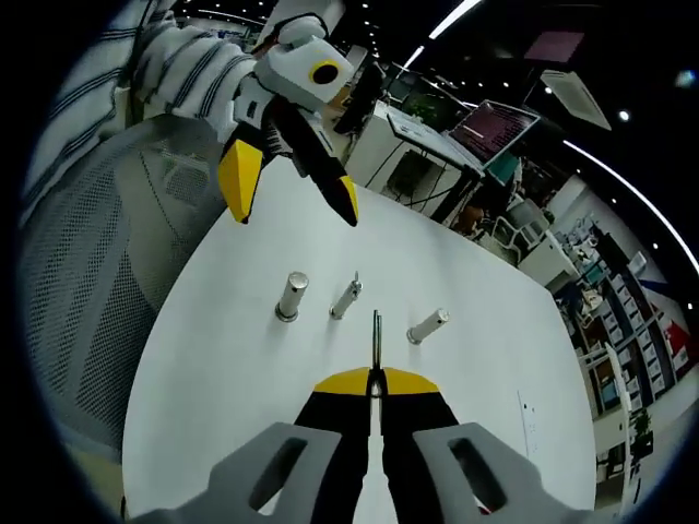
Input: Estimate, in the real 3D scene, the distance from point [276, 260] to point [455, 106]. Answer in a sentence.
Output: It's about 575.9 centimetres.
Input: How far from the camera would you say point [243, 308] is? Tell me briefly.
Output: 22.6 centimetres or so.
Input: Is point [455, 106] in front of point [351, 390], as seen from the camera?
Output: nope
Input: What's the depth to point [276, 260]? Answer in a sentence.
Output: That's 29.0 centimetres.
